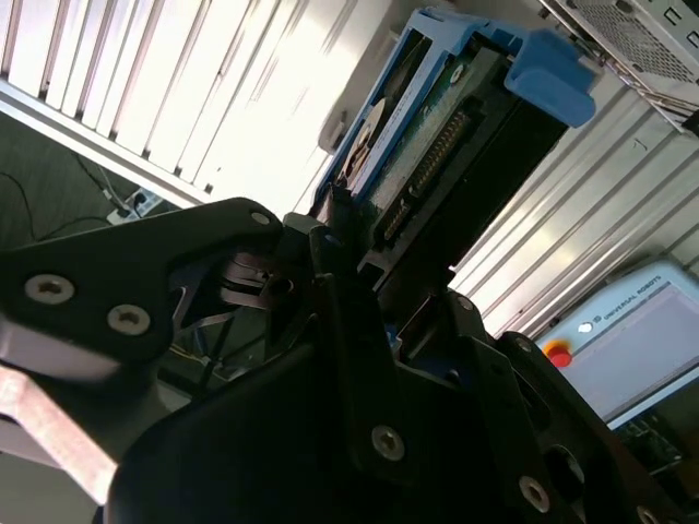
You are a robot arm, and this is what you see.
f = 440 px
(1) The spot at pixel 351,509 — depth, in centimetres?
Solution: 6 cm
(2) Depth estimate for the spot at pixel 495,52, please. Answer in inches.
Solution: 4 in
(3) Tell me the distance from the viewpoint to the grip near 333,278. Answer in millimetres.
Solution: 98 mm
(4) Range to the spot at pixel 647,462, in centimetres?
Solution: 194 cm
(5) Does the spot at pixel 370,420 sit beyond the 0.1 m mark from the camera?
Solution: No
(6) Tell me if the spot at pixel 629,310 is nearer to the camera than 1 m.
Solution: Yes
